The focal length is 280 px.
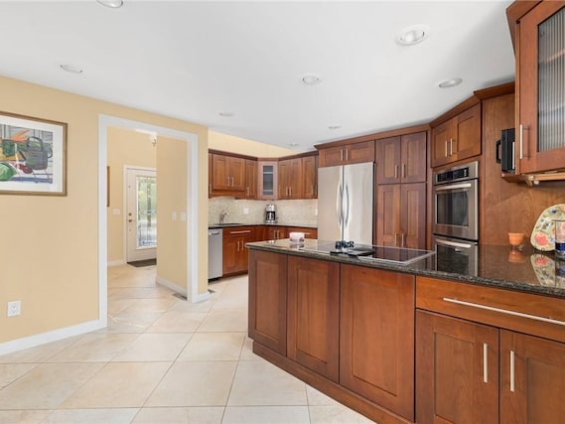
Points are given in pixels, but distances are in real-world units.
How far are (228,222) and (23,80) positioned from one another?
11.6 ft

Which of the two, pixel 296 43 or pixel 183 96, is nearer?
pixel 296 43

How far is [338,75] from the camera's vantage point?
2218 mm

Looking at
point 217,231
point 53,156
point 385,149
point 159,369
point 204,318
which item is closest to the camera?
point 159,369

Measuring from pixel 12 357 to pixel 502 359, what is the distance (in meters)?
3.41

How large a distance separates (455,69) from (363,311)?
6.30ft

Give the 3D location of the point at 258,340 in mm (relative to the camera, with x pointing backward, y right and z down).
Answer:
(-2304, -191, 1054)

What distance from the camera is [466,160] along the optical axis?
2.70 meters

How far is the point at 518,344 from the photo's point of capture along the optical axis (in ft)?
3.55

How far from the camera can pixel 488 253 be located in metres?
1.83

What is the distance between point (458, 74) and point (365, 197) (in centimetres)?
201

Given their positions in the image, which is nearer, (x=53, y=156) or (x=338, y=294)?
(x=338, y=294)

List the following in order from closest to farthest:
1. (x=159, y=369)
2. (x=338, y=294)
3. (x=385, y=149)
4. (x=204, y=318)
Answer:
(x=338, y=294), (x=159, y=369), (x=204, y=318), (x=385, y=149)

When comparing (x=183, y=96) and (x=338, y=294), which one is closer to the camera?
(x=338, y=294)

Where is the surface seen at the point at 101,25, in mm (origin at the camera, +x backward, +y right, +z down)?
(-1684, -1054, -1093)

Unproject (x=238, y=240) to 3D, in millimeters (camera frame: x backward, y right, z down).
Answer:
(-4974, -762, 511)

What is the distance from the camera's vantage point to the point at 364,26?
5.24ft

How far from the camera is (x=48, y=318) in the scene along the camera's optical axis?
265 centimetres

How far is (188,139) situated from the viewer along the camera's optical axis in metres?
3.64

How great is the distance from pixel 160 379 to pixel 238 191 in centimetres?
350

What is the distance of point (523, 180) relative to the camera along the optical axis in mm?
2098

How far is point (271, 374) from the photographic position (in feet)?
6.76

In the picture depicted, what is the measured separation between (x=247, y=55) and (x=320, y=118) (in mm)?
1506
